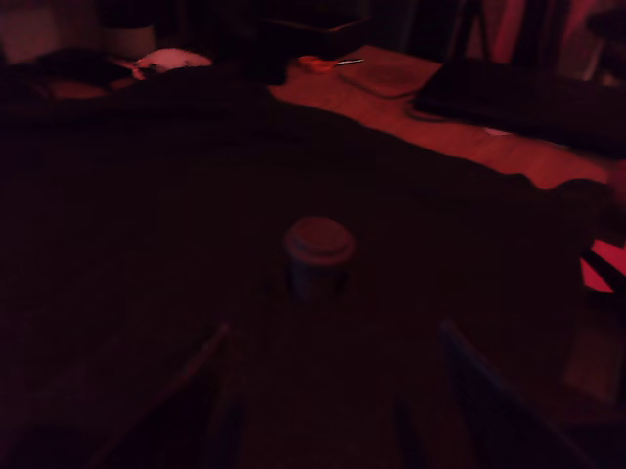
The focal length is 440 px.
Which is more close to camera, the point at (379, 96) or the coffee capsule seen at (319, 255)?
The coffee capsule seen at (319, 255).
What's the camera depth reading for the point at (409, 167)?
35.5 cm.
Please report the distance between the lens and the point at (543, 138).
42.2 cm.
